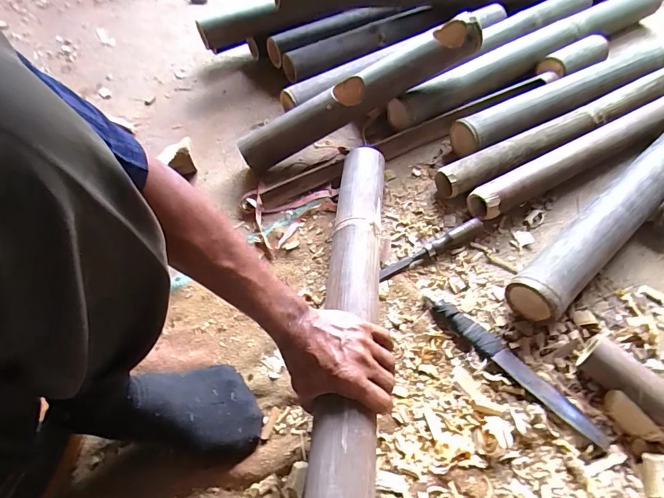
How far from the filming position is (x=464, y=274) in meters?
0.617

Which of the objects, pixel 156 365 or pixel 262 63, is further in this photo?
pixel 262 63

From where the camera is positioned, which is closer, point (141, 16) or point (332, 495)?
point (332, 495)

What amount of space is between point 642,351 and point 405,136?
1.672 ft

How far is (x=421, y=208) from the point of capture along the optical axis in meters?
0.691

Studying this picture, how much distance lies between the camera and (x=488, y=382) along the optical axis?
514 mm

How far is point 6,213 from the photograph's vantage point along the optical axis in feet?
0.472

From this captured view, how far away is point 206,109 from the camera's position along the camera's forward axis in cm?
86.8

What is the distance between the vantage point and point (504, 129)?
71.0 cm

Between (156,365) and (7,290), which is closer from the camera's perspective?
(7,290)

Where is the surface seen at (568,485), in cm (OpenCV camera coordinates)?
(27.5, 27.5, 44.6)

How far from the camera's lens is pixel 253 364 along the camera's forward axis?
1.802 feet

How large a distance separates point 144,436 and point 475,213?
59.3cm

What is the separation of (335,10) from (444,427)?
881mm

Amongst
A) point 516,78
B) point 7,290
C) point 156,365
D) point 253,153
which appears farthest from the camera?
point 516,78

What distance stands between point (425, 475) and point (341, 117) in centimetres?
58.5

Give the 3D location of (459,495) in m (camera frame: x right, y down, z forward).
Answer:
(0.150, 0.288, 0.449)

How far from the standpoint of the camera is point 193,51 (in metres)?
0.989

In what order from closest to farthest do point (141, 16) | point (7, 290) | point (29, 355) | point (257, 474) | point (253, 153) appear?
point (7, 290) → point (29, 355) → point (257, 474) → point (253, 153) → point (141, 16)

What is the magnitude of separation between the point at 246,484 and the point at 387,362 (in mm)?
230

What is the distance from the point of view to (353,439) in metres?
0.394

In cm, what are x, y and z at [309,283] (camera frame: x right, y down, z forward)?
(-3.6, 5.5, 61.6)

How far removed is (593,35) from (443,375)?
0.829 m
